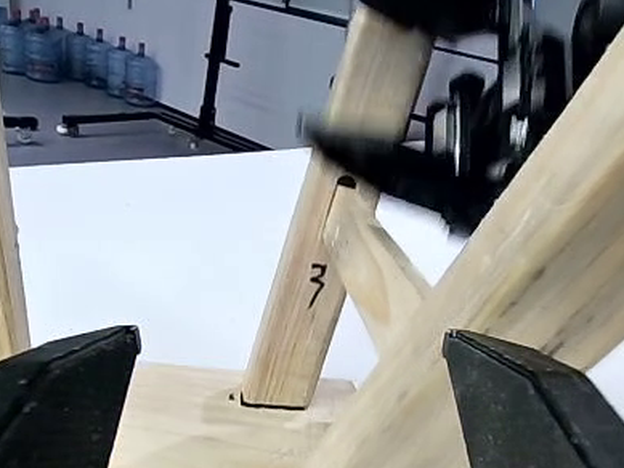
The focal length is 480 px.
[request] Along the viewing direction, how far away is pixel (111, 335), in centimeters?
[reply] 9.1 centimeters, roughly.
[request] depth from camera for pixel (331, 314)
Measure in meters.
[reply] Depth: 0.235 meters.
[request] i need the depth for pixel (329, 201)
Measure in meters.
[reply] It's 0.226 meters away.
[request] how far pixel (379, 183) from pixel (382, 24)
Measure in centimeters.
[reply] ~6.2 centimeters
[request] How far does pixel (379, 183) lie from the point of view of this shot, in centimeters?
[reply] Maybe 21.7 centimeters.
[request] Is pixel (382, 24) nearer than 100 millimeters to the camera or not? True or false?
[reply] False
